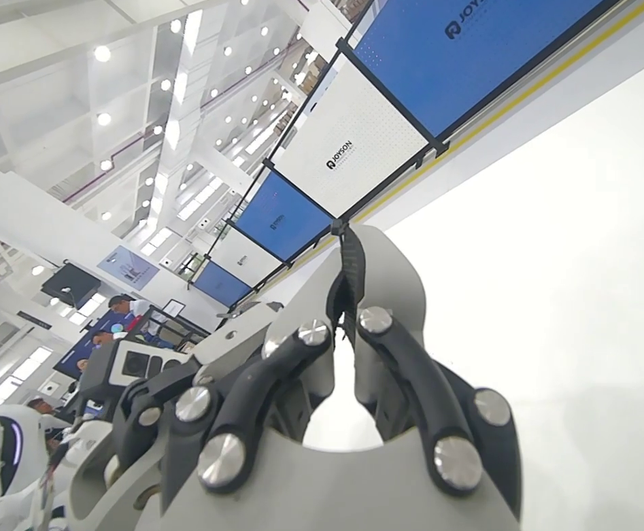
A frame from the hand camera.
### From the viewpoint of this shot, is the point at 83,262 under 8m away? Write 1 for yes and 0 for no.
1

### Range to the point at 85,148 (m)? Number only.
6.75

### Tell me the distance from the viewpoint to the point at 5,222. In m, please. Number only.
5.04

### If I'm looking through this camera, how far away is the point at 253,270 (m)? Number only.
4.57

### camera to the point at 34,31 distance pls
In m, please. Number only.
4.71

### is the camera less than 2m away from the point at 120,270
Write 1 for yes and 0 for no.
0

